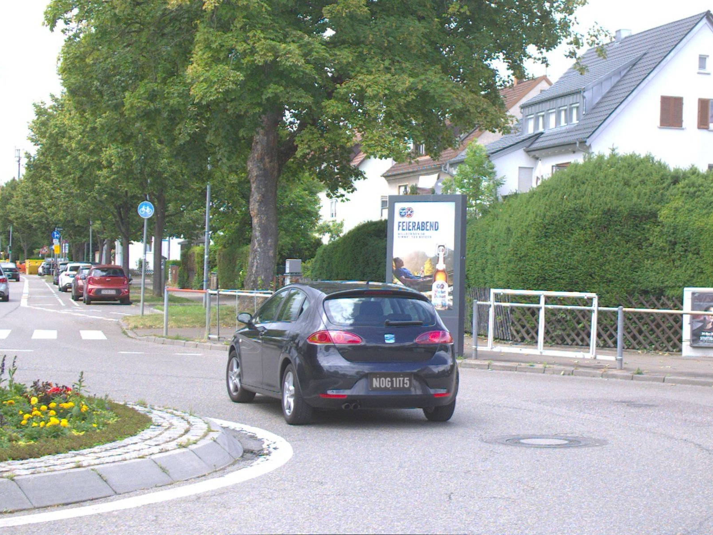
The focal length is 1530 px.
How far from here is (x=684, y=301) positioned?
83.7 ft

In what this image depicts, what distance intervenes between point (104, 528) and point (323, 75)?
22951 millimetres

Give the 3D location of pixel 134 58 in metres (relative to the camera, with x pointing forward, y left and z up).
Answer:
(37.00, 5.39, 5.03)

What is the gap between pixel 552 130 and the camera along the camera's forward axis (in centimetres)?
6922

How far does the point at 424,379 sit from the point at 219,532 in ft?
19.4

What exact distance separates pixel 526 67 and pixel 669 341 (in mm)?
14353

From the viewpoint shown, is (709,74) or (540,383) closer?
(540,383)

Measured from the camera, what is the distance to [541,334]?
2707 cm

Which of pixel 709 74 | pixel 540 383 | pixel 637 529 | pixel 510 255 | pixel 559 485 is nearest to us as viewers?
pixel 637 529

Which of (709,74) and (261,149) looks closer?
(261,149)

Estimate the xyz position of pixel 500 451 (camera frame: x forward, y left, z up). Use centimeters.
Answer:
(1355, -128, -162)

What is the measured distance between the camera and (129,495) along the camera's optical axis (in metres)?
10.2

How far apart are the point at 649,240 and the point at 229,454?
14.9m

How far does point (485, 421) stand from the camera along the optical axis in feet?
53.1

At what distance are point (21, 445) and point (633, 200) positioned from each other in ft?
53.4

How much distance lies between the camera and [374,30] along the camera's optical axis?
3261 centimetres

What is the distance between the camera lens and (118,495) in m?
10.1

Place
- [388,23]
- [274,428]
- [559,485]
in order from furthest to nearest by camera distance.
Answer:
1. [388,23]
2. [274,428]
3. [559,485]

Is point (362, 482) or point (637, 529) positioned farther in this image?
point (362, 482)

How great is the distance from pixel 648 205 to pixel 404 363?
12.2 m

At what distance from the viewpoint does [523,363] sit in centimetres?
2392

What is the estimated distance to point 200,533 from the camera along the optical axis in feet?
29.2

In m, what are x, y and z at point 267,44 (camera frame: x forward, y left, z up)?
(31.28, 1.82, 4.54)
